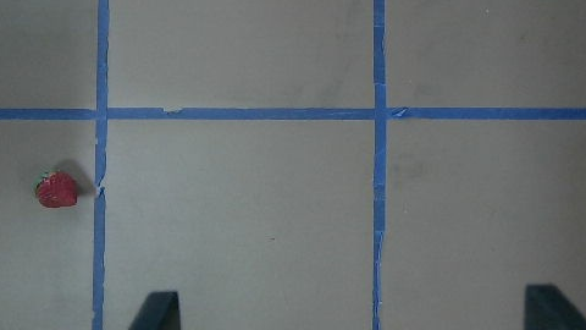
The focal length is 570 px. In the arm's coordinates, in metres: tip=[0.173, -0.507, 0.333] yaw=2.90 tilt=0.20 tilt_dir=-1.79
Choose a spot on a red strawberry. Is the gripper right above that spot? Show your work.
Red strawberry: at (55, 190)
Going straight down, the gripper lands at: (327, 198)
Error right in the picture ≈ -0.225 m
Error up in the picture ≈ 0.014 m
Picture right, in the arm's axes = (cos(yaw), sin(yaw)) = (cos(2.90), sin(2.90)) = (-0.971, 0.239)
Picture up, in the arm's axes = (-sin(yaw), cos(yaw)) = (-0.239, -0.971)
Move = error right × picture right + error up × picture up = -0.225 × (-0.971, 0.239) + 0.014 × (-0.239, -0.971) = (0.215, -0.067) m
New position = tip + move = (0.173, -0.507) + (0.215, -0.067) = (0.388, -0.574) m
Distance to move = √(0.215² + (-0.067)²) = 0.225 m
Lined up (within 0.02 m)? 0.225 ≥ 0.02, so no
